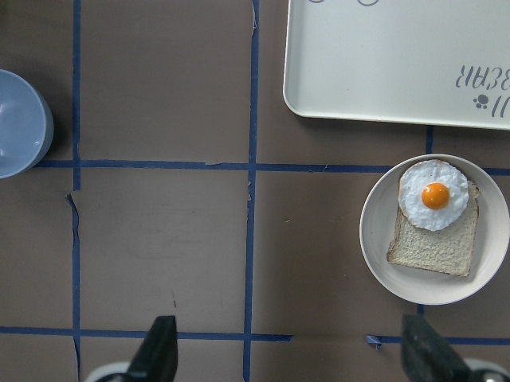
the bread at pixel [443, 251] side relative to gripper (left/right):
Right.
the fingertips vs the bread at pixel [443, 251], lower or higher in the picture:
Lower.
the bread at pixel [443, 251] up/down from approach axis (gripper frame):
Down by 5.7 cm.
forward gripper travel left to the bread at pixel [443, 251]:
32.9 cm.
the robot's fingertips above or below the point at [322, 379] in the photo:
Above.
